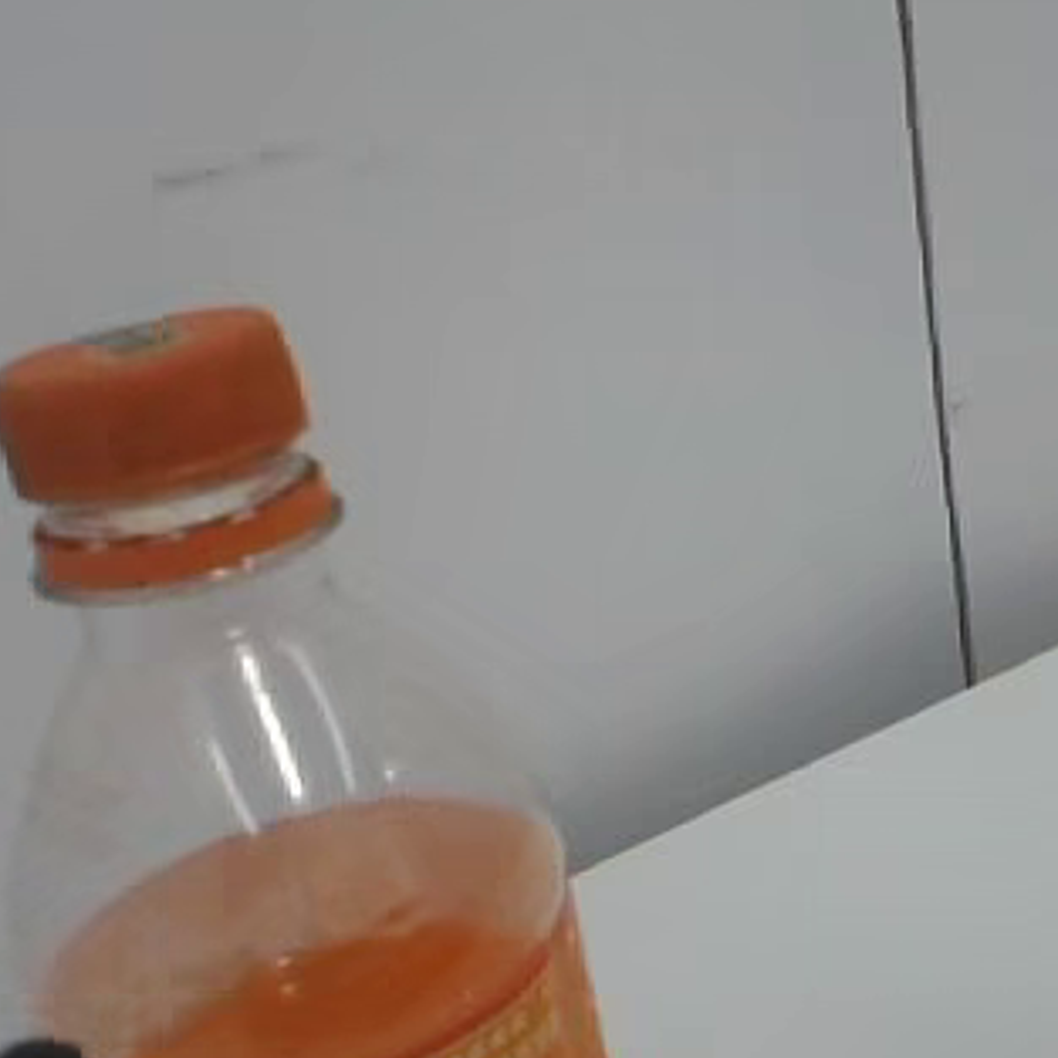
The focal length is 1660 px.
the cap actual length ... 3 centimetres
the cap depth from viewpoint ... 16 centimetres
